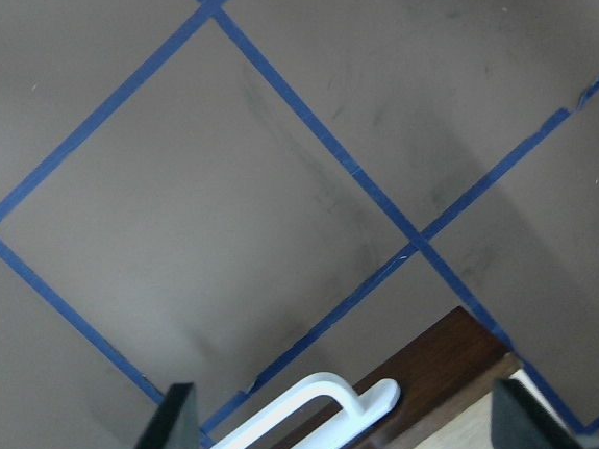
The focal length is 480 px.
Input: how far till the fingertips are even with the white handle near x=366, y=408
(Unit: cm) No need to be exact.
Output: 9 cm.
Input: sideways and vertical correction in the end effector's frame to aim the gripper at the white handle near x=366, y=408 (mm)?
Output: 20 mm to the right / 51 mm down.
